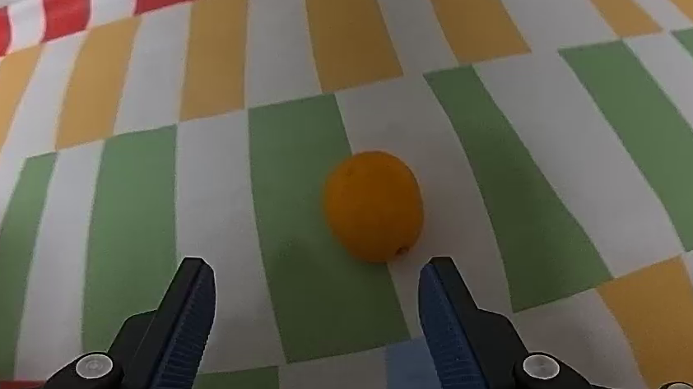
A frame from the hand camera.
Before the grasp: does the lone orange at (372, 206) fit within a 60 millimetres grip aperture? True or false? True.
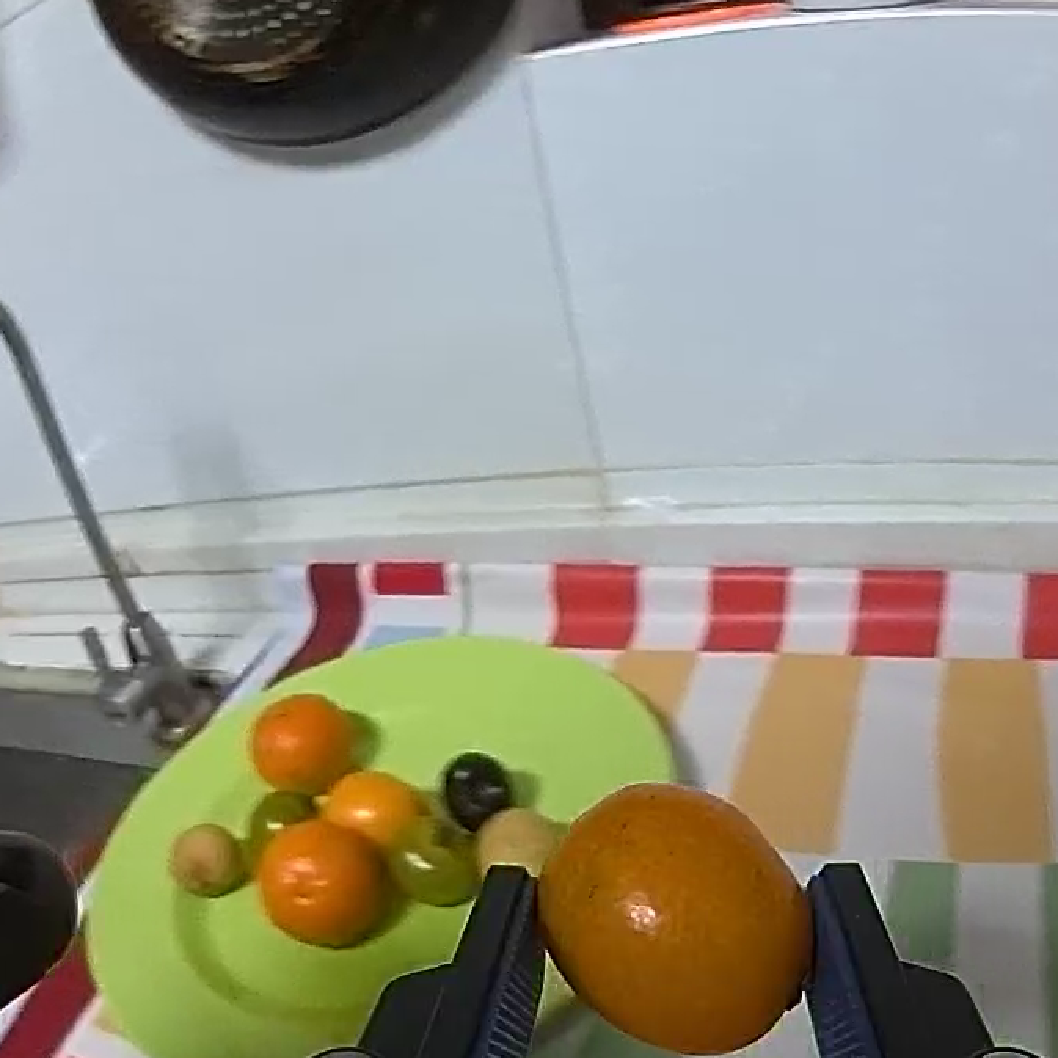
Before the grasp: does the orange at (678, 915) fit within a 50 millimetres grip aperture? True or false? True.
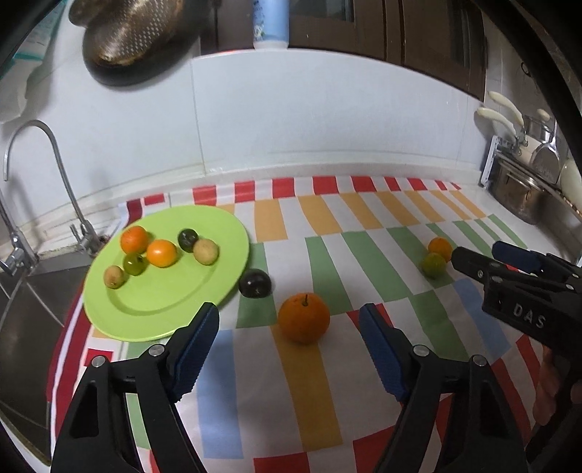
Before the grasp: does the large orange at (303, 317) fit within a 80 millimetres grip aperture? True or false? True.
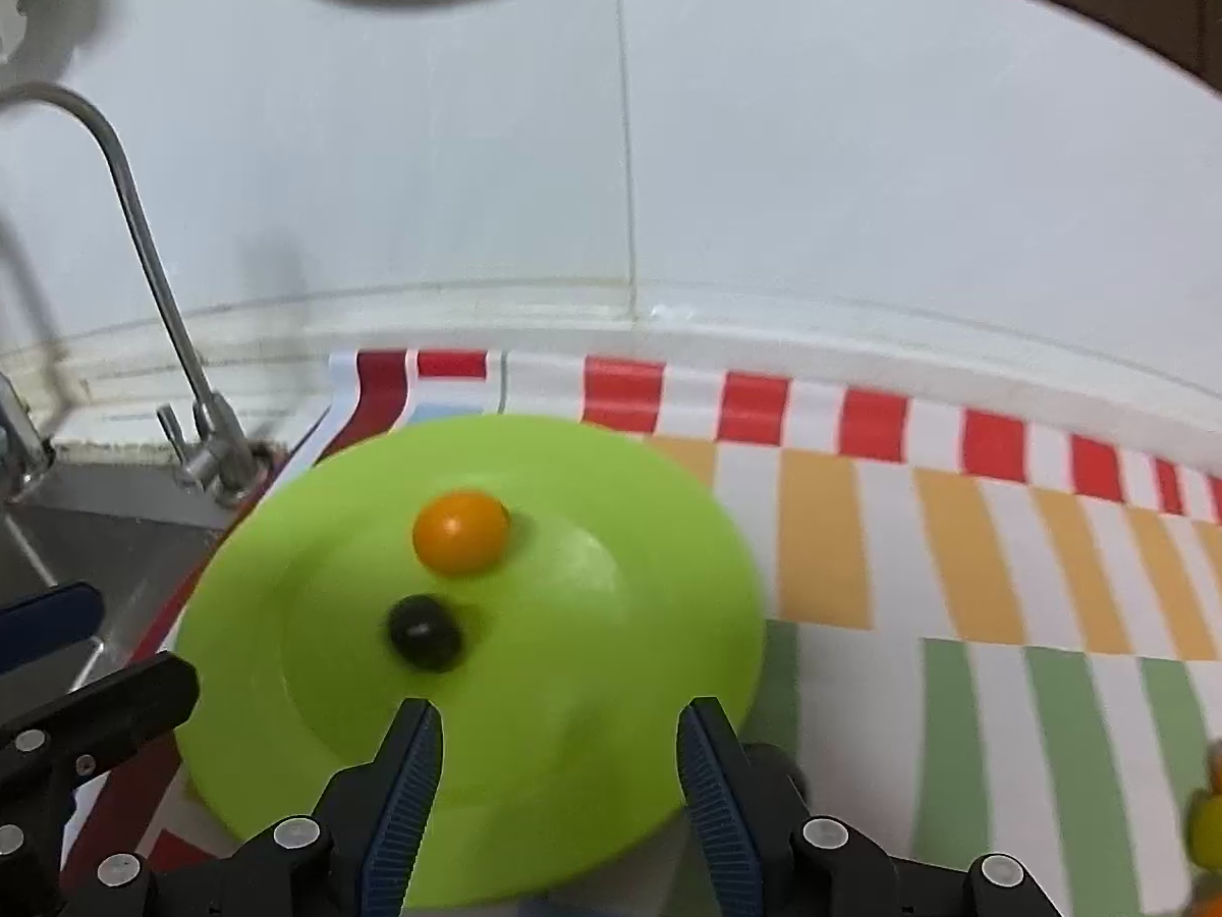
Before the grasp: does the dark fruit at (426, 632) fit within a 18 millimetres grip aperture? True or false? False.
